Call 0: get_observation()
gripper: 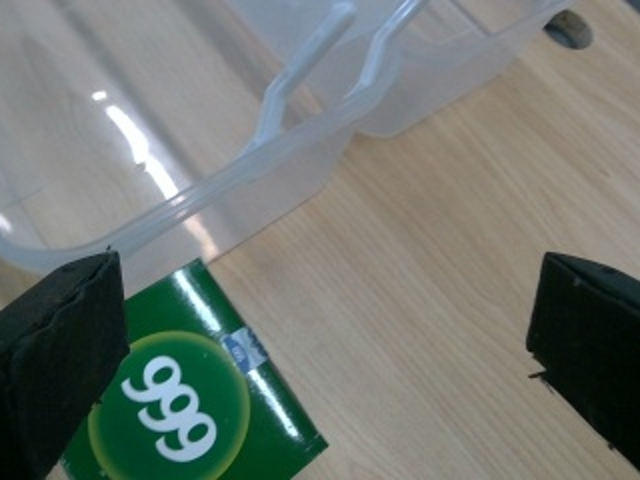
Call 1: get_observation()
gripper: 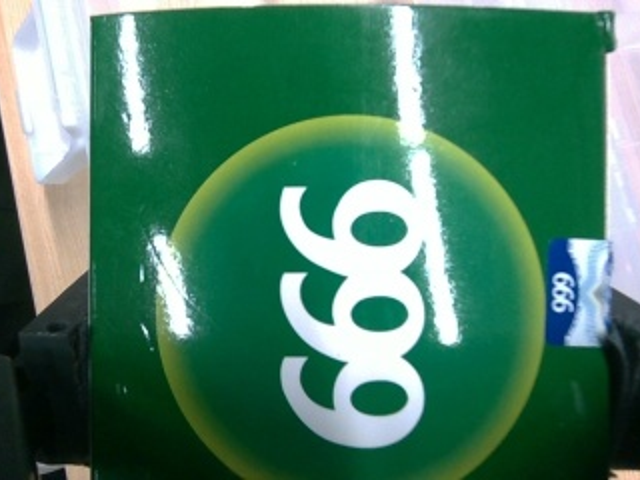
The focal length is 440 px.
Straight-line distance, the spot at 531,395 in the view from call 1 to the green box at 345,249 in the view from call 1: 3.6 centimeters.
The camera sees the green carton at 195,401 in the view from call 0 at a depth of 14.9 centimeters.
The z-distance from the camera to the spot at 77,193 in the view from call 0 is 24.8 centimeters.
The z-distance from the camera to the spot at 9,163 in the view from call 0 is 24.6 centimeters.
